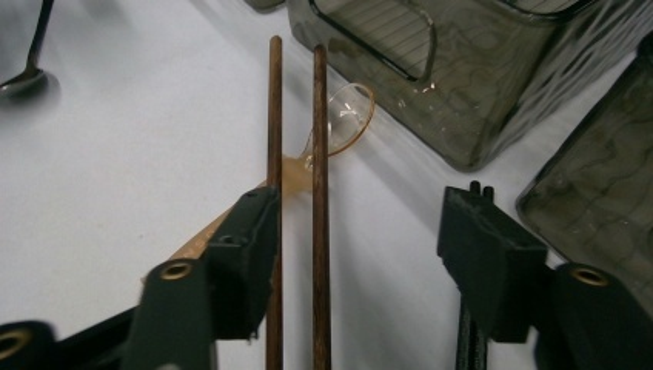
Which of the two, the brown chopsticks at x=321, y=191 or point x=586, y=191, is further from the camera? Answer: The brown chopsticks at x=321, y=191.
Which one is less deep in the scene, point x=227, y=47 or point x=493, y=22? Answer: Point x=493, y=22.
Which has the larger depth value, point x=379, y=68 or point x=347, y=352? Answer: Point x=379, y=68.
